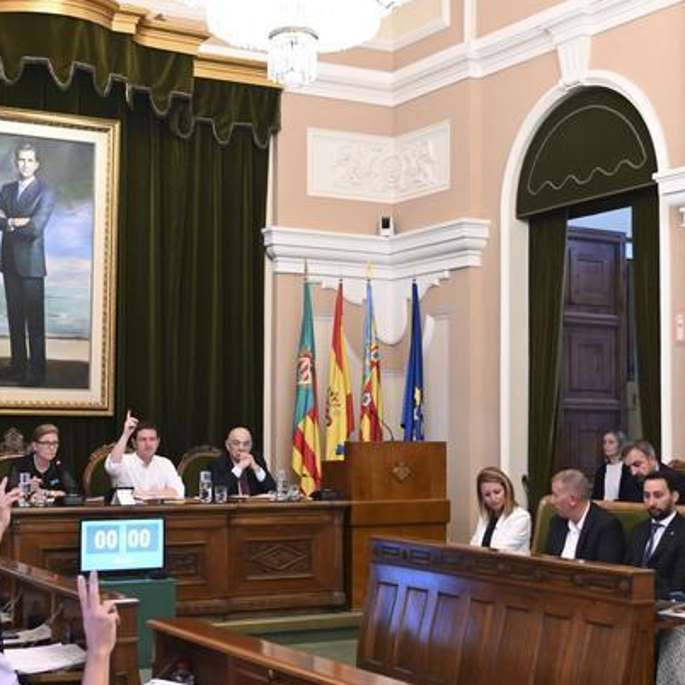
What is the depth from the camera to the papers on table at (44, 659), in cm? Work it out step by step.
Edge pixels: (7, 660), (86, 653)
True size parallel to the image plane ~ 24.1 cm
Size in pixels = sqrt((86 - 7)**2 + (660 - 653)**2) = 79 px
Focal length ~ 1290 px
Distance = focal length * true size / size in pixels = 1290 * 24.1 / 79 = 393.5 cm
